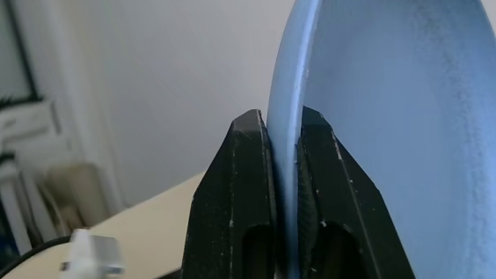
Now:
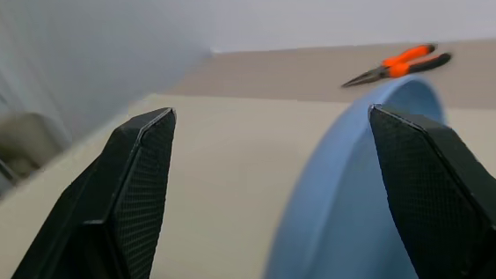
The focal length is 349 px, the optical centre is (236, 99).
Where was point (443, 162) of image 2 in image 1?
on the gripper
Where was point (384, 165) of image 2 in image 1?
on the gripper
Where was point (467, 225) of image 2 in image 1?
on the gripper
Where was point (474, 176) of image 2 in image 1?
on the gripper
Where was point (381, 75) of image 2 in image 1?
hidden
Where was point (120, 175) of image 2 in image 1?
on the gripper
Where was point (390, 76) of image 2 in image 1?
hidden
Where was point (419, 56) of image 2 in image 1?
out of view
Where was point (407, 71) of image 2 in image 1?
hidden
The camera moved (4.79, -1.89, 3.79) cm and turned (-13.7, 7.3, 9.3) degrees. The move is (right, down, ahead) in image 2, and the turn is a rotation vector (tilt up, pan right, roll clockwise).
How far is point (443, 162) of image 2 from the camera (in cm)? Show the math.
Match in image 1: it moves with the camera, so can't triangulate
Depth ≈ 6.7 cm
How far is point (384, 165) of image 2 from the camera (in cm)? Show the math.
Match in image 1: it moves with the camera, so can't triangulate
Depth ≈ 9.2 cm
